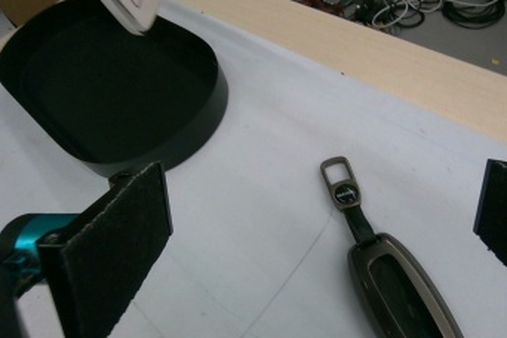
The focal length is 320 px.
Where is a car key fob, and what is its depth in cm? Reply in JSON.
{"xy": [406, 310], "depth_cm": 17.1}
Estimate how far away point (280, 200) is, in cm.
23.4
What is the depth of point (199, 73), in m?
0.31
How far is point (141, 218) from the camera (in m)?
0.08
